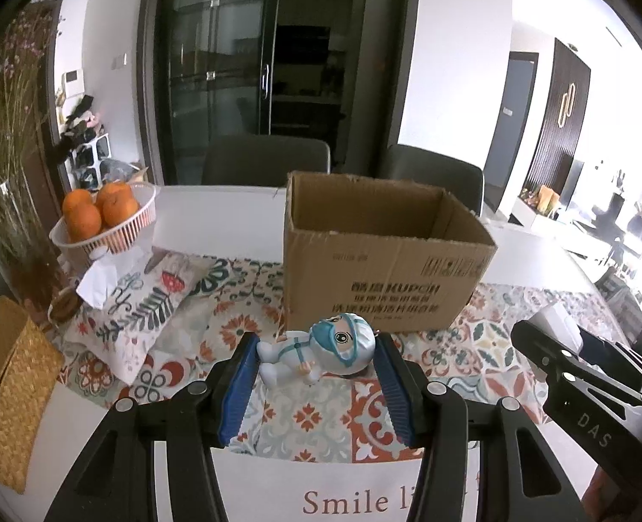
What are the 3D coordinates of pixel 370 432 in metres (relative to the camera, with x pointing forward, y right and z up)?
(0.226, 0.052, -0.176)

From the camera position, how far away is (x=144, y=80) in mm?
1023

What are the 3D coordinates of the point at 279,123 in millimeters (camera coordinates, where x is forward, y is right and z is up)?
(1579, -272, 928)

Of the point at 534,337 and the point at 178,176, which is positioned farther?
the point at 178,176

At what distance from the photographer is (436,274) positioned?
0.849ft

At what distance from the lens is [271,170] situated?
0.68 metres

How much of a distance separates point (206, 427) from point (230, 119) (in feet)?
5.43

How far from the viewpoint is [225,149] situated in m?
0.67

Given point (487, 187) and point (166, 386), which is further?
point (487, 187)

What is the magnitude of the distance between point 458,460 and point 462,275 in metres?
0.26

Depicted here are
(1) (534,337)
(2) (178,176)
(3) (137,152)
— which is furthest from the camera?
(2) (178,176)

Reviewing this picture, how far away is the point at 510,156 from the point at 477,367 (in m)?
3.57

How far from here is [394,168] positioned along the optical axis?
2.607 feet

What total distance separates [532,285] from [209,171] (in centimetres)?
88.2

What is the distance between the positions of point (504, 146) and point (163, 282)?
12.924 ft

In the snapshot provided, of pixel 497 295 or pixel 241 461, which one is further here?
pixel 497 295

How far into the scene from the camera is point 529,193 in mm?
2009

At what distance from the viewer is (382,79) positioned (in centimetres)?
126.6

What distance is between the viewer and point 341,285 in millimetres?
263

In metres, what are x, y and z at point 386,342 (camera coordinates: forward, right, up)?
(0.099, 0.026, -0.032)

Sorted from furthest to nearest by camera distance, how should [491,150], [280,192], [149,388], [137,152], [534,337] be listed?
[491,150] > [137,152] > [280,192] > [149,388] > [534,337]

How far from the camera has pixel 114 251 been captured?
1.189ft

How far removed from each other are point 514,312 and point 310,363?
0.46 m
